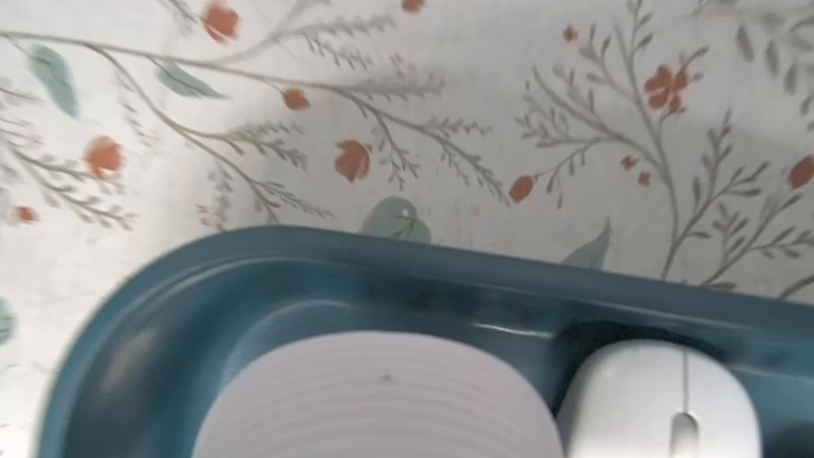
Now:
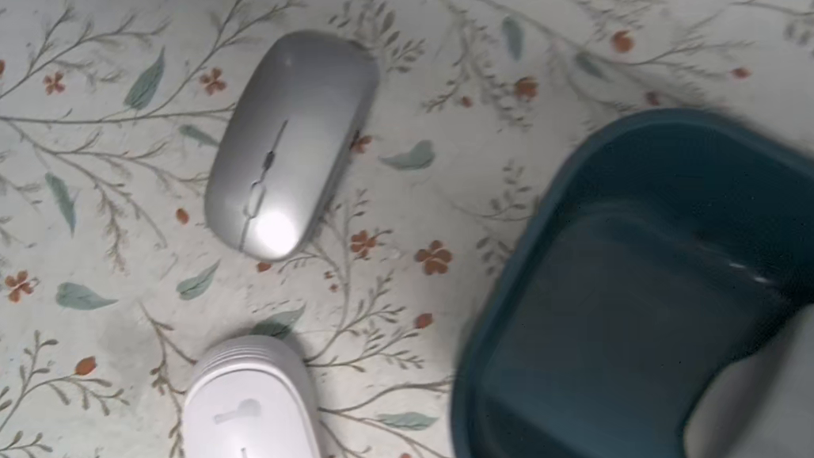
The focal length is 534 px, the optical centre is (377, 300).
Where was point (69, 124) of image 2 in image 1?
out of view
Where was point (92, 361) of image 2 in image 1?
out of view
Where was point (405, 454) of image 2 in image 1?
out of view
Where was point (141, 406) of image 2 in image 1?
out of view
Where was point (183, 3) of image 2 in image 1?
out of view
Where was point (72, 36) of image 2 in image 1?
out of view
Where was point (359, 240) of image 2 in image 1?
out of view
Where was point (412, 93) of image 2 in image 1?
out of view
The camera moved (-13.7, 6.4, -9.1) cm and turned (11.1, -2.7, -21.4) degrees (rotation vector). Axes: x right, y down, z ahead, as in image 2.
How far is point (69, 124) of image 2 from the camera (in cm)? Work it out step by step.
In image 1: out of view, so can't triangulate
Depth ~ 28.0 cm
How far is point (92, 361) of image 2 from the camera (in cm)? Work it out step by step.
In image 1: out of view, so can't triangulate
Depth ~ 26.4 cm
